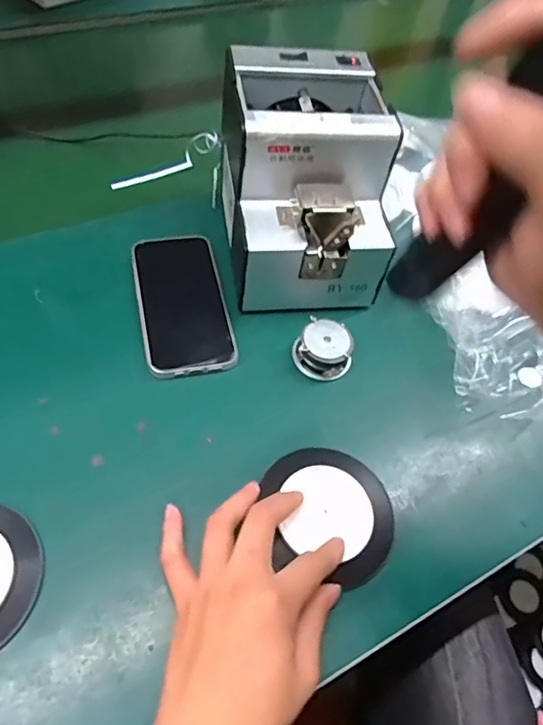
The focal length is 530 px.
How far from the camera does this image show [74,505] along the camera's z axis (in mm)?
365

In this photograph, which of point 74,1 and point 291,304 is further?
point 74,1

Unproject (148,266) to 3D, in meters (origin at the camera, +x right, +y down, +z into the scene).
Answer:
(-0.111, -0.087, 0.480)

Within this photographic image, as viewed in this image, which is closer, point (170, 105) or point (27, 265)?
point (27, 265)

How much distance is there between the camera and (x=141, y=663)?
0.320m

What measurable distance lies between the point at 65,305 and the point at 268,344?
0.179 meters

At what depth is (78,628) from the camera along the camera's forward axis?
327mm

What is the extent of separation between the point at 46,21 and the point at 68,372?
0.657m

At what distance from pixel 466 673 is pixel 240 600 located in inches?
11.39

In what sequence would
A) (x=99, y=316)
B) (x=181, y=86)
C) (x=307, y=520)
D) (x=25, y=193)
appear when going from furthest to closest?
(x=181, y=86), (x=25, y=193), (x=99, y=316), (x=307, y=520)

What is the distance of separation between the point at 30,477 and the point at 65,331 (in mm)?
130

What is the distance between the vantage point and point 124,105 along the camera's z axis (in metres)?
0.927

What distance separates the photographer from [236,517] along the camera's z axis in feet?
1.124

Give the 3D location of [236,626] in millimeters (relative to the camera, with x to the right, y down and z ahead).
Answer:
(-19, 143, 288)

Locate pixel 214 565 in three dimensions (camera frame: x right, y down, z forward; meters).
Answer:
(-0.035, 0.123, 0.321)

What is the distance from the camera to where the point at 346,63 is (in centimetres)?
45.6

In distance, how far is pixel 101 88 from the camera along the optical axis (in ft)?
2.933

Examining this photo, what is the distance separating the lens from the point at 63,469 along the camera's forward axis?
0.378m

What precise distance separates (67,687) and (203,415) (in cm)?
19.4

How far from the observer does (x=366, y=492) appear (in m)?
0.391

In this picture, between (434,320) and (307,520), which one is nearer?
(307,520)

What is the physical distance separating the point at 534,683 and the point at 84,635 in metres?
0.990

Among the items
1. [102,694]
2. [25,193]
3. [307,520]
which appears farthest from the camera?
[25,193]
